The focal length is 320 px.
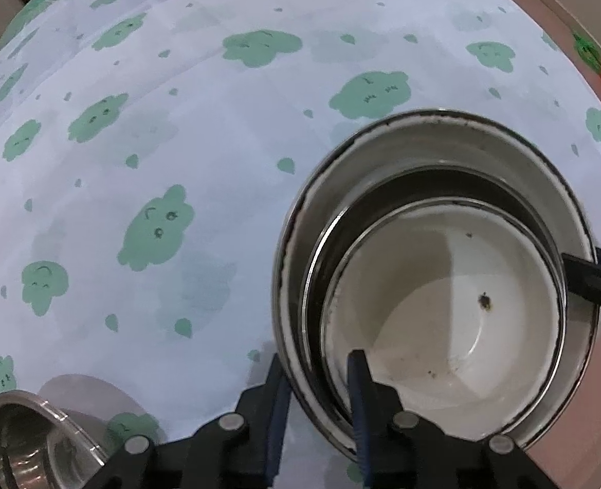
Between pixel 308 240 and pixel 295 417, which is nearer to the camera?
pixel 308 240

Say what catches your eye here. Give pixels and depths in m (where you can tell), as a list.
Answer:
- white inner bowl (442,321): 0.146 m
- steel bowl (36,450)
- cloud-print tablecloth (226,160): 0.209 m

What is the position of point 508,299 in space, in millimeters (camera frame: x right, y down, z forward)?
(103, 25, 130)

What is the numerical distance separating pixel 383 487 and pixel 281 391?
0.05 m

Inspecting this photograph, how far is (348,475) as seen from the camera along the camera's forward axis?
160mm

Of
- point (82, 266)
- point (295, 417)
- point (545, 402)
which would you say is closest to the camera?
point (545, 402)

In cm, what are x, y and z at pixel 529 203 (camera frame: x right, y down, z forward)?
(11.3, -2.4, 12.5)

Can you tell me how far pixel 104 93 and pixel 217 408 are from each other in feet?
0.93

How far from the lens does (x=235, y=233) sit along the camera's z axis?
0.20 m

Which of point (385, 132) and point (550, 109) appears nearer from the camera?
point (385, 132)

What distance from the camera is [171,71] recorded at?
226 mm

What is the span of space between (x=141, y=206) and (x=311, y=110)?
0.458ft

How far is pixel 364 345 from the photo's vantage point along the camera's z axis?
0.464 ft

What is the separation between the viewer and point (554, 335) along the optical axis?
106mm

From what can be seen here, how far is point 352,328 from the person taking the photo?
13.1 centimetres

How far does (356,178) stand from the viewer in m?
0.12

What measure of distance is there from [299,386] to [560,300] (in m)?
0.12

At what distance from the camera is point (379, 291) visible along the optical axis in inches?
5.46
